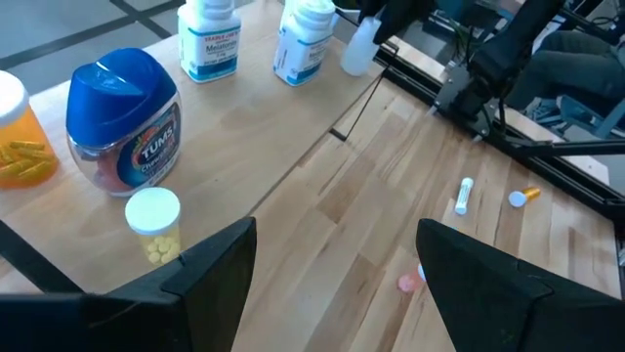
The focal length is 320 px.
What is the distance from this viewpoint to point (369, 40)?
0.365 metres

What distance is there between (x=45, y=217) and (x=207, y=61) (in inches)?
7.15

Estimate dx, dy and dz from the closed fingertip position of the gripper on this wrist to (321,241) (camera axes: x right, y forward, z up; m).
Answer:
(0.000, 0.313, -0.064)

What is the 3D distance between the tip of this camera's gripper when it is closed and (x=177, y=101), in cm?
16.3

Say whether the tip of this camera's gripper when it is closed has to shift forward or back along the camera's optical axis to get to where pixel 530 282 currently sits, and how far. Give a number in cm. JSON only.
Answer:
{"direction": "back", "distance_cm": 4.6}

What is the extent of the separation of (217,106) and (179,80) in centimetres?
4.8

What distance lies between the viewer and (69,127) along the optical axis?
6.73 inches

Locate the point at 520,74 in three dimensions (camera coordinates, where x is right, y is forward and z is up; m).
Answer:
(0.364, 0.555, 0.184)

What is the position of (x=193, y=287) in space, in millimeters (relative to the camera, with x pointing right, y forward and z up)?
(-23, 61, -21)

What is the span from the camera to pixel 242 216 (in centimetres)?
24.7

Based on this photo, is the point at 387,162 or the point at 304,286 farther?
the point at 387,162

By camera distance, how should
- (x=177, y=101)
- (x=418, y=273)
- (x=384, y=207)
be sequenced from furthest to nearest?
(x=384, y=207) → (x=418, y=273) → (x=177, y=101)

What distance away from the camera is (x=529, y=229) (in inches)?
21.42

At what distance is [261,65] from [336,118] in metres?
0.106

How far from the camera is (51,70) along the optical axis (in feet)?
4.785

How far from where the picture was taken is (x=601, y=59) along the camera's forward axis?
48.8 centimetres

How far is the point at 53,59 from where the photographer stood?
1500mm

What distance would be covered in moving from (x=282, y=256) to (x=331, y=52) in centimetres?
27.0

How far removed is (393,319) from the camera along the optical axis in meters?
0.390

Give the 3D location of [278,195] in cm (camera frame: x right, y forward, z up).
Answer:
(-5.0, 44.3, -2.3)

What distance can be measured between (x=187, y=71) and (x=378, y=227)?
0.318 meters

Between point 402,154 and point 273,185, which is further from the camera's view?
point 402,154

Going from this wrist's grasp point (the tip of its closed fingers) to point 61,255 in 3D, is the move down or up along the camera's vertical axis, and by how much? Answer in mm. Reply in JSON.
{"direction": "down", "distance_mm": 29}

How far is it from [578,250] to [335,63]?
0.536 m

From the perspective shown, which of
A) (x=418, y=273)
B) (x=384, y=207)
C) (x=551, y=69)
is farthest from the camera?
(x=551, y=69)

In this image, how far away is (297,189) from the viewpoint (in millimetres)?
457

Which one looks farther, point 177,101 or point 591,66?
point 591,66
